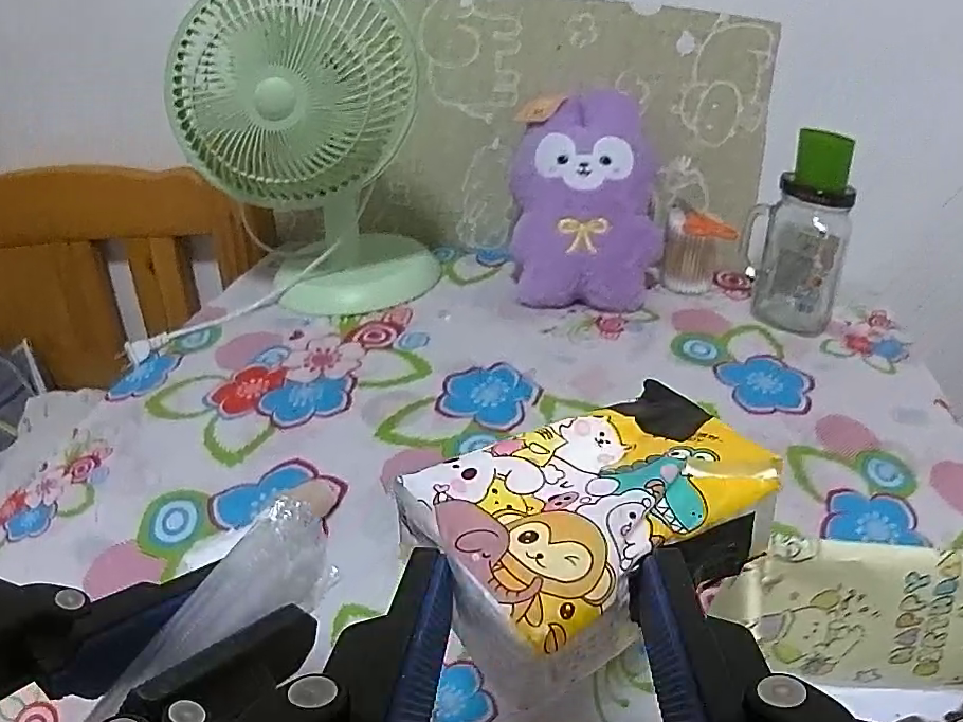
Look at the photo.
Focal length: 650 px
Q: depth from camera for the green desk fan
A. 88.0 cm
B. 61.0 cm
C. 42.3 cm
D. 126.9 cm
A: C
Q: depth from camera for the yellow cartoon-print tissue pack seen at (541, 521)
A. 5.9 cm
B. 12.2 cm
A: B
Q: depth from camera for the purple plush toy
A. 108.1 cm
B. 57.6 cm
A: B
Q: Does the purple plush toy have a width larger than 8 cm?
A. Yes
B. No
A: A
Q: How far is it from the yellow cartoon-print tissue pack seen at (541, 521) over to the green desk fan seen at (294, 76)?
A. 44.6 cm
B. 24.9 cm
A: A
